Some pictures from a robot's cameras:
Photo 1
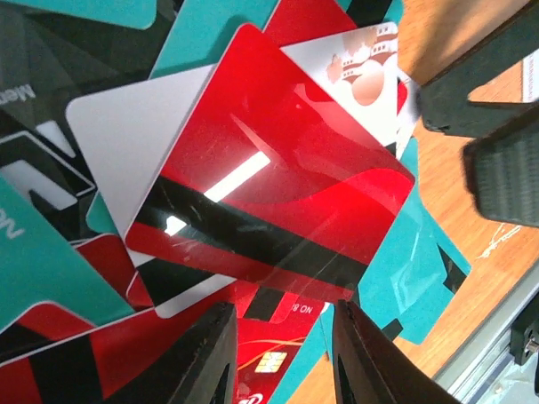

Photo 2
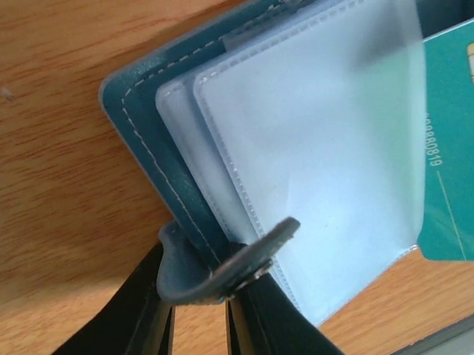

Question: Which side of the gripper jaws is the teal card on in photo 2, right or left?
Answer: Right

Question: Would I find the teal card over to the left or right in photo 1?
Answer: Left

